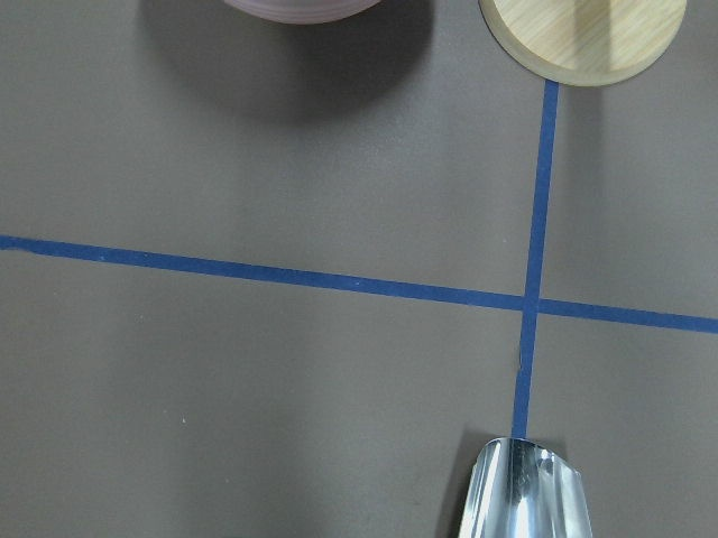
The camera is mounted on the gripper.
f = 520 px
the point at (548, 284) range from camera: 14 inches
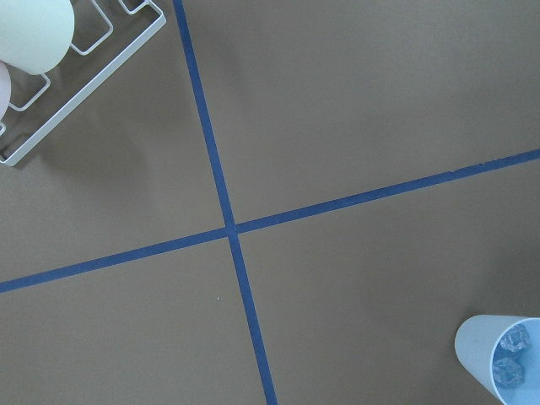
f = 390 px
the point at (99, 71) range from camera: 16 inches
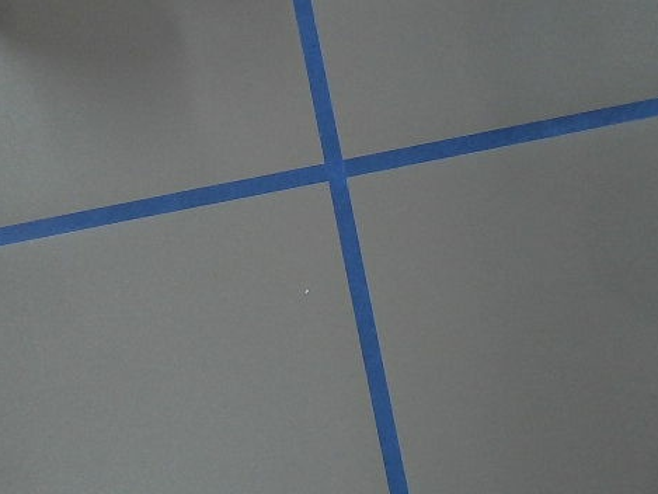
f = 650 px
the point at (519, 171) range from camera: 14 inches
